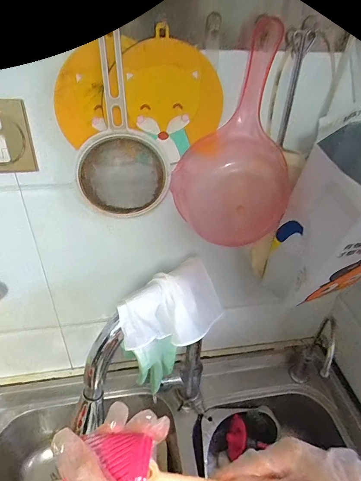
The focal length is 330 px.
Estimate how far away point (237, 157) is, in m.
0.378
